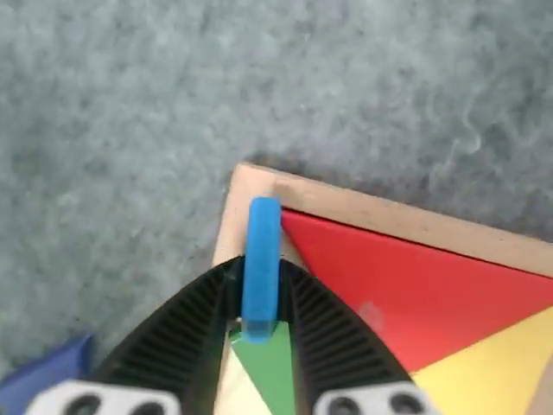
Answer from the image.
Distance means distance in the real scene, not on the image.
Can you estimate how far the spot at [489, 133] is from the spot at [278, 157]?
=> 0.065m
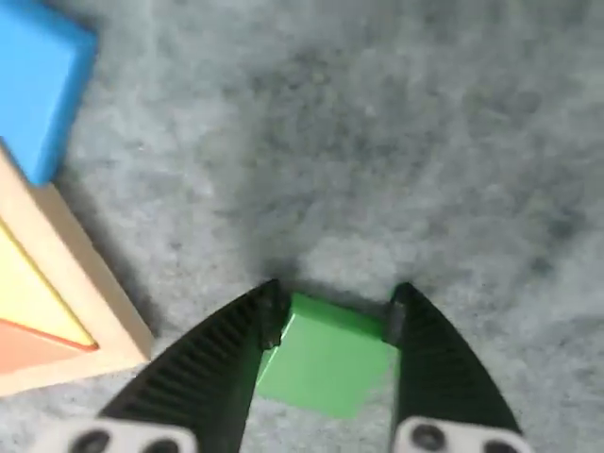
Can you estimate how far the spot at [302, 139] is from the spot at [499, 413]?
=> 0.068m
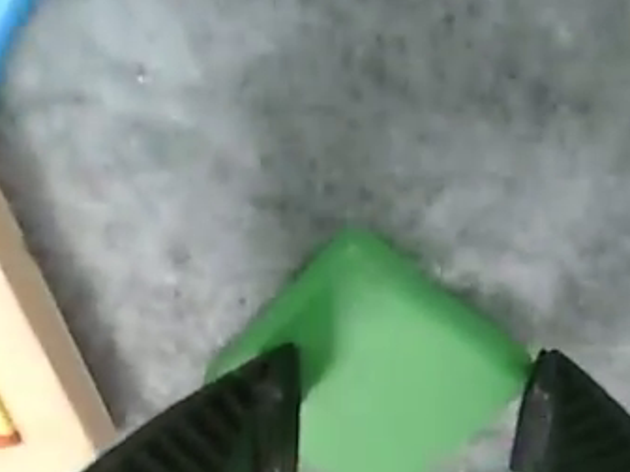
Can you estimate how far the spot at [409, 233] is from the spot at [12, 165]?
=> 0.056m
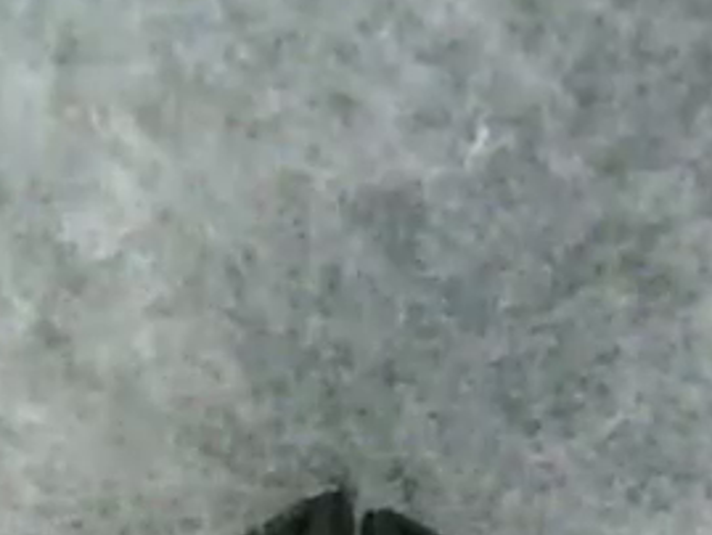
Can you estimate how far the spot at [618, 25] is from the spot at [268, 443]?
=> 0.054m
